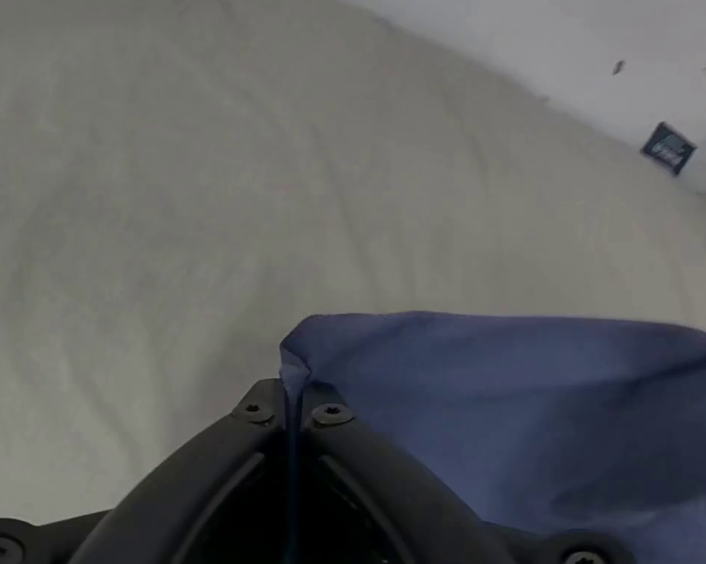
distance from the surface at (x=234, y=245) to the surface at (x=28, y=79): 344 mm
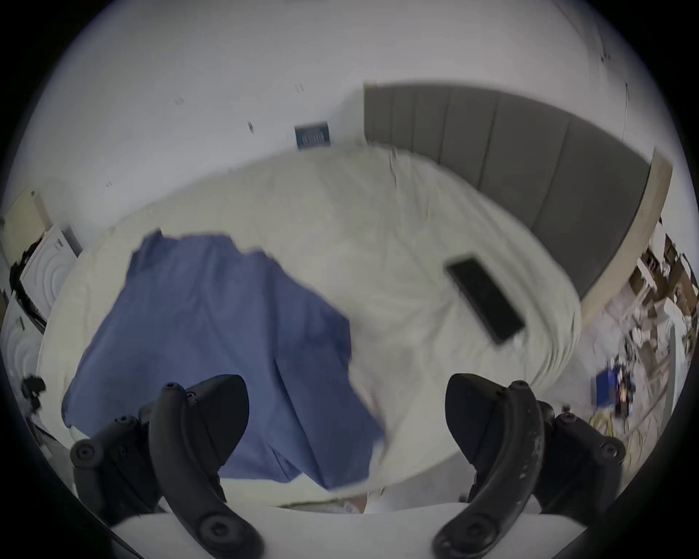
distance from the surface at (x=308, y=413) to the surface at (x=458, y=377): 164 mm
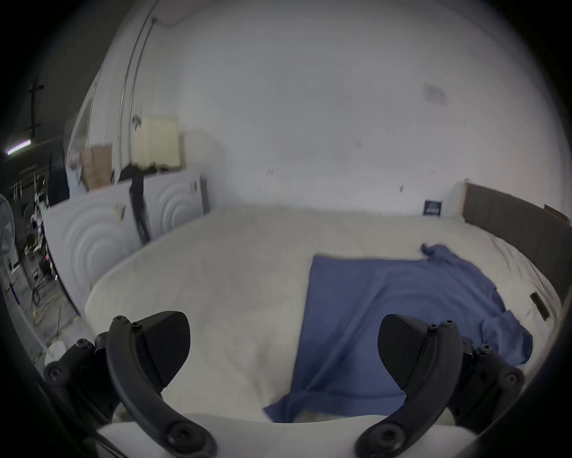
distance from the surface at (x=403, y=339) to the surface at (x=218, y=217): 1074 mm
